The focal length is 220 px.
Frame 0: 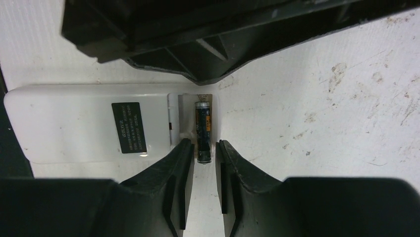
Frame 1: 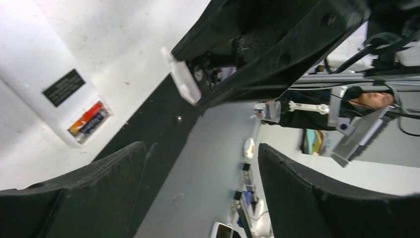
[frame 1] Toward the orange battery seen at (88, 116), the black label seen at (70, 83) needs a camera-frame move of 4 mm right, 30 mm down and 23 mm forward.
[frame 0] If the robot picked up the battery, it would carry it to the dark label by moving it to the left in the frame.
